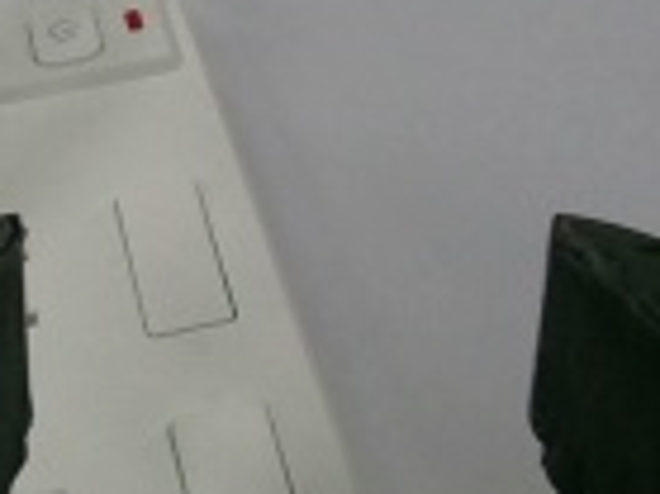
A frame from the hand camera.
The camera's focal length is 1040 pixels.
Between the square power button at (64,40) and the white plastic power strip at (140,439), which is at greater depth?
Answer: the square power button
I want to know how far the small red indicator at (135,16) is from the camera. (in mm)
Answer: about 196 millimetres
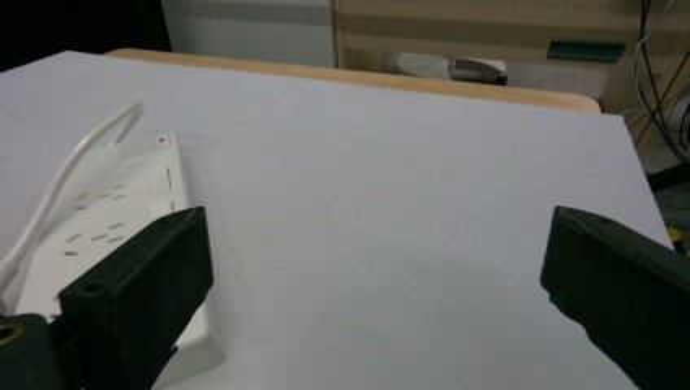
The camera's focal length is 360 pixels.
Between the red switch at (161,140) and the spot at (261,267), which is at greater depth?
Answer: the red switch at (161,140)
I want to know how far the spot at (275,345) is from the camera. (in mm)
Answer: about 177 millimetres
